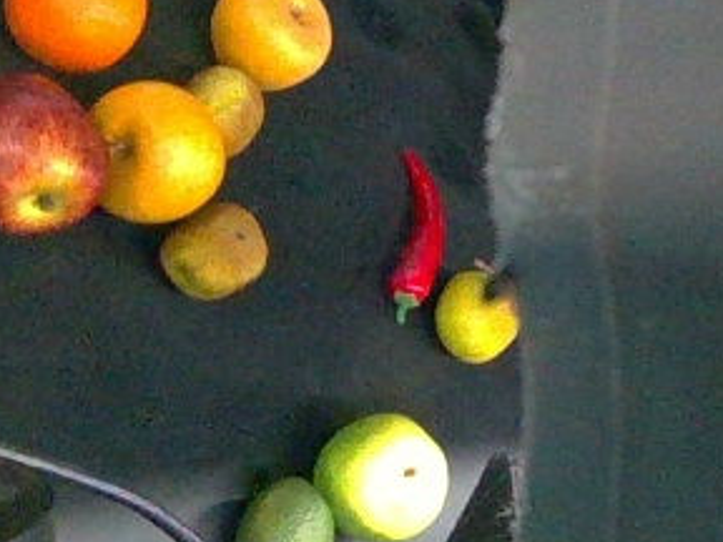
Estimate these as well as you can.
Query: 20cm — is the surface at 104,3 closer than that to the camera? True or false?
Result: False
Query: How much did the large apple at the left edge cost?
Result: Can't tell from the photo.
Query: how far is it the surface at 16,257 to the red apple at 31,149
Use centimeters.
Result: 6.9cm
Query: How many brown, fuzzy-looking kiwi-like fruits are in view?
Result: There are two of them.
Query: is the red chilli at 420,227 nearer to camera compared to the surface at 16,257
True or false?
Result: False
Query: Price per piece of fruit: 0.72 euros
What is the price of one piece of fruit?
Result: One piece of fruit costs 0.72 euros.
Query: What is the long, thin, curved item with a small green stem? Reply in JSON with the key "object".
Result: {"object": "chilli pepper"}
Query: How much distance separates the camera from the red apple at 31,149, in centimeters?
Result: 51.5cm
